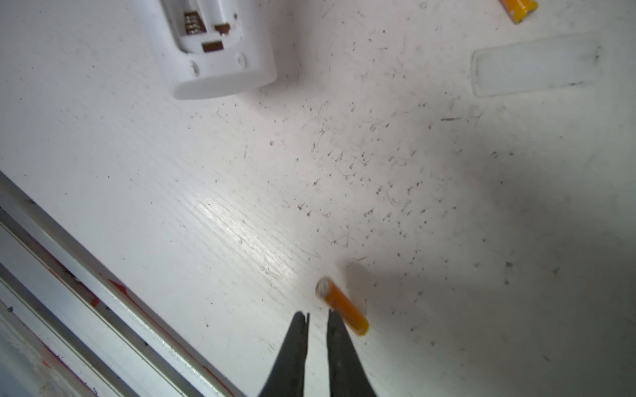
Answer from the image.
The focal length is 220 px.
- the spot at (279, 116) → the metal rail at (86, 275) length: 0.17 m
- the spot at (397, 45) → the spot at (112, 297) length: 0.24 m
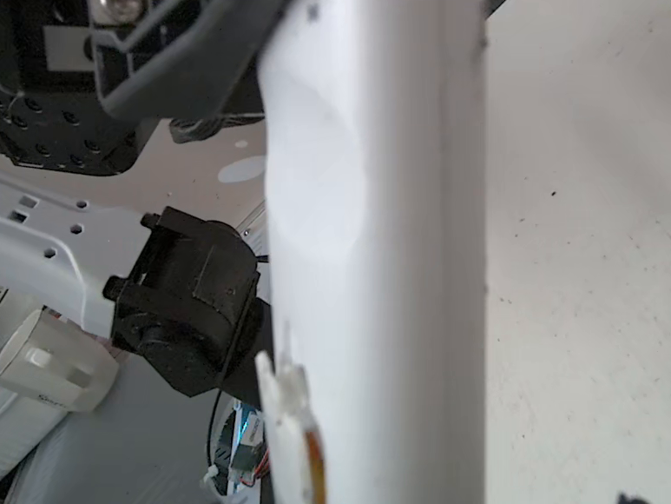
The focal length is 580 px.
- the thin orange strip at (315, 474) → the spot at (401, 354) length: 0.03 m
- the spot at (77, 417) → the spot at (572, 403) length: 0.69 m
